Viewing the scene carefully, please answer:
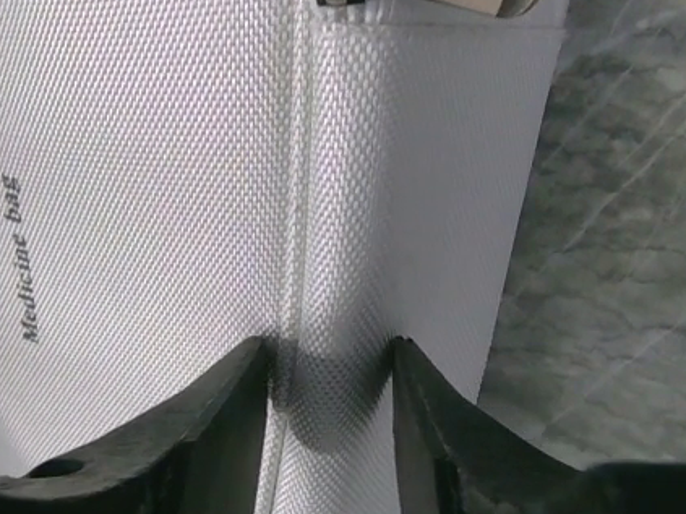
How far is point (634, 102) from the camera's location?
155mm

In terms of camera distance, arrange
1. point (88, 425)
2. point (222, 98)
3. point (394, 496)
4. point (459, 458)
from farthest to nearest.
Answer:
point (88, 425) → point (394, 496) → point (222, 98) → point (459, 458)

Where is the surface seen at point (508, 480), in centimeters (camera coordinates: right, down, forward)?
(1.8, 2.5, 6.9)

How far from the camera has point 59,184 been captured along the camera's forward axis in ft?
0.520

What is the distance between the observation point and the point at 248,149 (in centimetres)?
11.8

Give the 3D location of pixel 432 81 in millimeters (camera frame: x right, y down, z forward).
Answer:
(16, -31, 114)

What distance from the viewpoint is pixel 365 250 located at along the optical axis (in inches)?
4.72

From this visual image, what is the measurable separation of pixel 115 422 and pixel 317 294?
0.090m

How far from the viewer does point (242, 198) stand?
0.123 meters

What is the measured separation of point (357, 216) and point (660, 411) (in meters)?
0.112

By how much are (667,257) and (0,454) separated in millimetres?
250

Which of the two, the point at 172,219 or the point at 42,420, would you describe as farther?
the point at 42,420

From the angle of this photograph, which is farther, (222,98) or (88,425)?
(88,425)

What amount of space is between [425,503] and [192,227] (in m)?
0.074

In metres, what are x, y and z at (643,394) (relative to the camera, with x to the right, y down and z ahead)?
(0.083, 0.038, 0.173)

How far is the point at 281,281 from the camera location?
126 millimetres

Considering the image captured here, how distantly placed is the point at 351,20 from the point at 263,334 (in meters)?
0.064

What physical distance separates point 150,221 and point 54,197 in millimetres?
38

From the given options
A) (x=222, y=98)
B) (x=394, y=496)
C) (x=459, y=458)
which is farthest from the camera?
(x=394, y=496)

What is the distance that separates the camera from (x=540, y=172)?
17.5 centimetres

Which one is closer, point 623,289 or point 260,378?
point 260,378

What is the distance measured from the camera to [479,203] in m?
0.144

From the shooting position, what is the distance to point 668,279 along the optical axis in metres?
0.160
